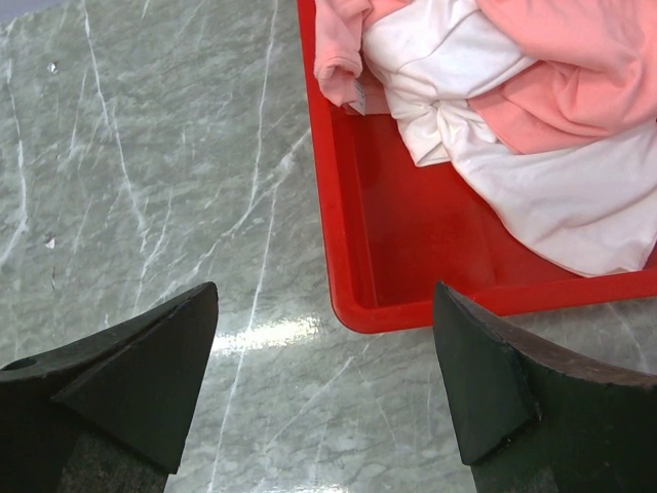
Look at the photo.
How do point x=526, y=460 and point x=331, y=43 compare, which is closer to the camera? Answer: point x=526, y=460
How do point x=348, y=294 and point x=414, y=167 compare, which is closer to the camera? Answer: point x=348, y=294
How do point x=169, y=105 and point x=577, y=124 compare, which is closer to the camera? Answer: point x=577, y=124
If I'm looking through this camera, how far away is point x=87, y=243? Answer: 362 mm
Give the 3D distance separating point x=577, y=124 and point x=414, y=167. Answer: 115 mm
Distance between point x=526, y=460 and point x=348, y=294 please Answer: 155 mm
